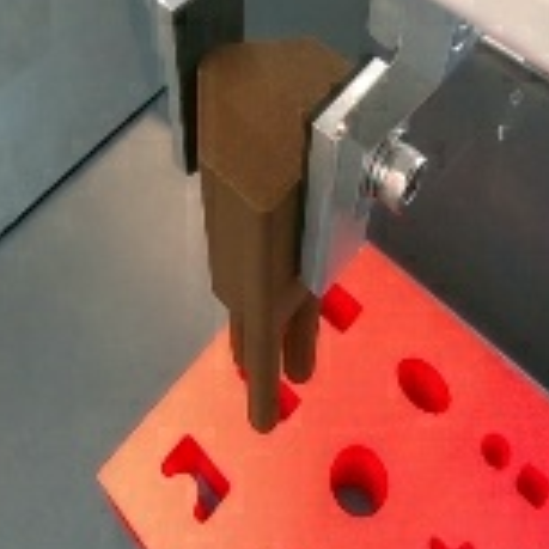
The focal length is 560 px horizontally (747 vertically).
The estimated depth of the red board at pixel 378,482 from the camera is 362 mm.
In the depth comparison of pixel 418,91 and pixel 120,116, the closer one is pixel 418,91.
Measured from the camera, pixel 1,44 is 501 mm away.
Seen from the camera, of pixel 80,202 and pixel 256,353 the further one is pixel 80,202.
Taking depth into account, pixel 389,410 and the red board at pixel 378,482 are 35 mm apart.
